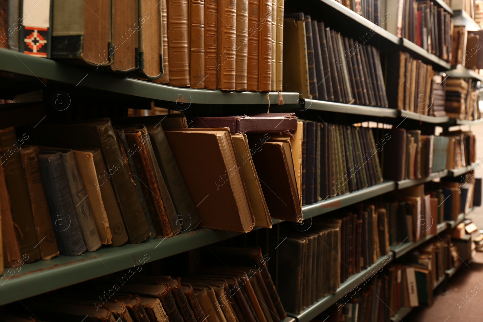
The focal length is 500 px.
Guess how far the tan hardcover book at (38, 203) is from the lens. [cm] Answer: 79.8
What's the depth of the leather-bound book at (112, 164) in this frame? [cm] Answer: 86.7
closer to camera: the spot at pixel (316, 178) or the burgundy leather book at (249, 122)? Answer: burgundy leather book at (249, 122)
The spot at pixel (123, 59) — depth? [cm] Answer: 84.7
